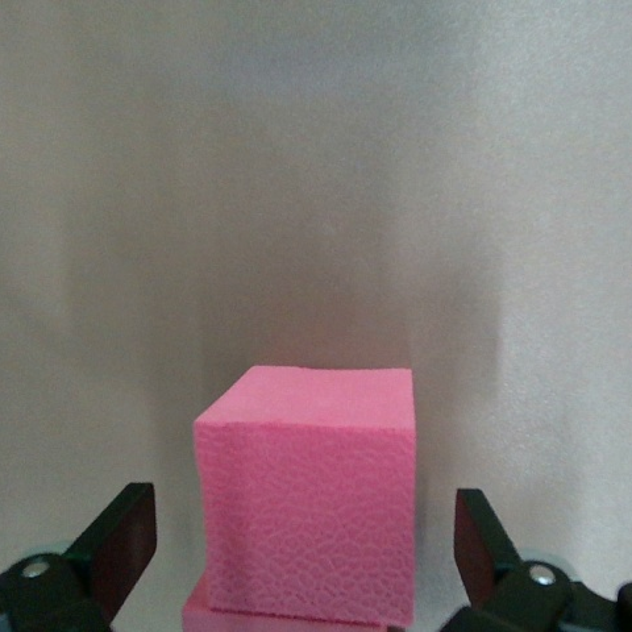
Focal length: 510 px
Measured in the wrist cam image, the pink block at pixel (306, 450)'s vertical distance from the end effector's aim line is 3 centimeters up.
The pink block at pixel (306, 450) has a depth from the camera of 14 centimeters.
